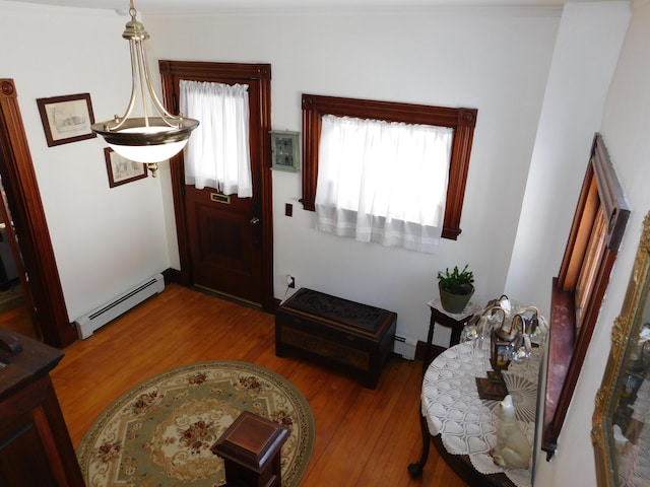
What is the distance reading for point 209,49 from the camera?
3.60m

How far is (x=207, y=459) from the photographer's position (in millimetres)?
2816

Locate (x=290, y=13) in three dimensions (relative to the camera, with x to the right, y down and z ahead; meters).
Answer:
(-0.24, -1.61, 3.20)

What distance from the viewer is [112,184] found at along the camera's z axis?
3877 millimetres

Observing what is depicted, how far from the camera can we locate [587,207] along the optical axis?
2.20m

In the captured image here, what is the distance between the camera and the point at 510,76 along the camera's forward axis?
2.71 metres

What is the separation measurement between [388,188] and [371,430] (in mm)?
1676

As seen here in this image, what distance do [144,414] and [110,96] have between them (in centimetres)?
249

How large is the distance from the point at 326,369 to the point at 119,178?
2.40 m

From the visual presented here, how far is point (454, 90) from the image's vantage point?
288 centimetres

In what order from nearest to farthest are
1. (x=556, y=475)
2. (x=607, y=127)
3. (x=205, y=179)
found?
(x=556, y=475) < (x=607, y=127) < (x=205, y=179)

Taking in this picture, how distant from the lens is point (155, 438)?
2.94m

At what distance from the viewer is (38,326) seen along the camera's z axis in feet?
12.2

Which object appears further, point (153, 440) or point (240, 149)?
point (240, 149)

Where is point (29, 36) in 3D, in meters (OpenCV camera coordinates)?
(-1.98, -1.39, 3.06)

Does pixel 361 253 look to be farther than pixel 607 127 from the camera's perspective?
Yes

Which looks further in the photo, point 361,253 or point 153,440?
point 361,253

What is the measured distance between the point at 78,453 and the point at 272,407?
4.03 feet

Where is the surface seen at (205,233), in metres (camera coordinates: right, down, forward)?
(-1.15, -0.09, 4.39)

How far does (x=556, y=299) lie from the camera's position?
237 centimetres

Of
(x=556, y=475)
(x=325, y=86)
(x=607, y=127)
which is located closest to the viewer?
(x=556, y=475)

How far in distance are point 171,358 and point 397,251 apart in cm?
199

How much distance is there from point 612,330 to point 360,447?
7.22 feet
